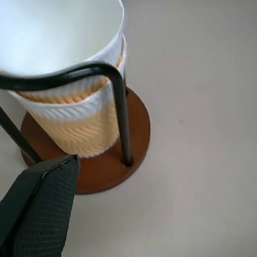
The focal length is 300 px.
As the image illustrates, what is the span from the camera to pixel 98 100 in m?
0.15

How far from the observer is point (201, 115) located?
0.24 metres

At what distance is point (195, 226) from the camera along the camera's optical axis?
204 millimetres

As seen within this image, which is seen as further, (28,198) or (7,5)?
(7,5)

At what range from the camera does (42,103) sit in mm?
144

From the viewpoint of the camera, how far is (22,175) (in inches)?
3.11

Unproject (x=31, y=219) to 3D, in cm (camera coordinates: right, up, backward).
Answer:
(-2.1, -2.0, -6.6)

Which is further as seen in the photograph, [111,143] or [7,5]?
[111,143]

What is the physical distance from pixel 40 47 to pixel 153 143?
0.11 m

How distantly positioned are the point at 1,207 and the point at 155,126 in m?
0.18

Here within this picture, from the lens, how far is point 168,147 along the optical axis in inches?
9.13

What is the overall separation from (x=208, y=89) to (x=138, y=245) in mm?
138

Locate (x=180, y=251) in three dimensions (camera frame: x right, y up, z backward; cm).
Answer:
(3.5, -8.3, -19.7)

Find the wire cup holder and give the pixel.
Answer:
(101, 157)

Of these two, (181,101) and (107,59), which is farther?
(181,101)

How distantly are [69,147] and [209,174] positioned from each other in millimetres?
103

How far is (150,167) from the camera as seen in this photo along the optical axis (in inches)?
8.88

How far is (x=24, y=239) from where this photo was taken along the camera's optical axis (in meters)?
0.06
